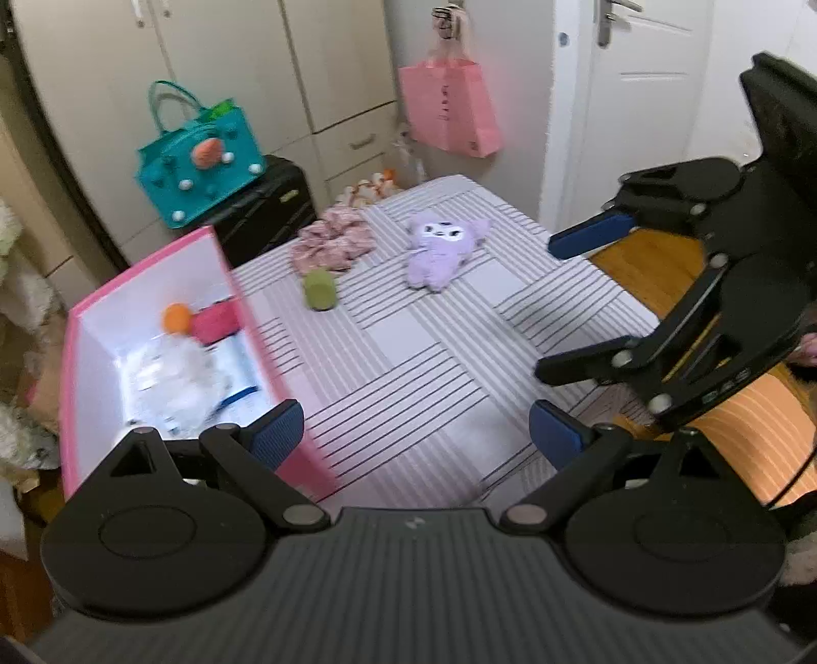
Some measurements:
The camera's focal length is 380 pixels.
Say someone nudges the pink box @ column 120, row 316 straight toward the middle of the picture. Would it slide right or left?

Right

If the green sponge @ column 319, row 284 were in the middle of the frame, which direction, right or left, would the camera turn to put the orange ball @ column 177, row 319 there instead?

Left

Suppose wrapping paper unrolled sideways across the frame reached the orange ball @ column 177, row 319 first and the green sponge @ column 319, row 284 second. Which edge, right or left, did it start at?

Left

